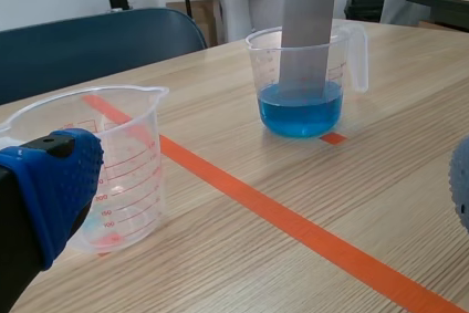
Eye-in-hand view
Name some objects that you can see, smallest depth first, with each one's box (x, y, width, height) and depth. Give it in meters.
- clear plastic measuring cup: [247, 23, 121, 115]; 0.369 m
- blue liquid: [259, 82, 84, 56]; 0.380 m
- cardboard box: [166, 0, 53, 48]; 2.635 m

